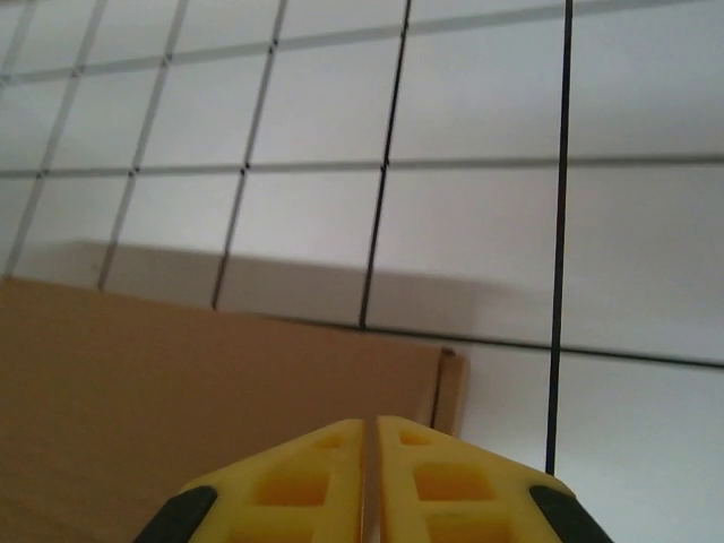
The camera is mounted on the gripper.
- How far does pixel x=483, y=437 lie from the point of view of this shot? Roughly is fine.
- Approx. 8 inches
- Let me know the depth of pixel x=610, y=136. Roughly is fine.
- Approx. 9 inches
- depth check: pixel x=579, y=361 vs pixel x=384, y=18, which is farther
- Pixel x=384, y=18
- Which is at a greater distance from the camera, pixel x=232, y=421 or pixel x=358, y=214?
- Pixel x=358, y=214
- So how far away from us is pixel x=109, y=369 in this picture? Roughly is fine.
- Approx. 9 inches
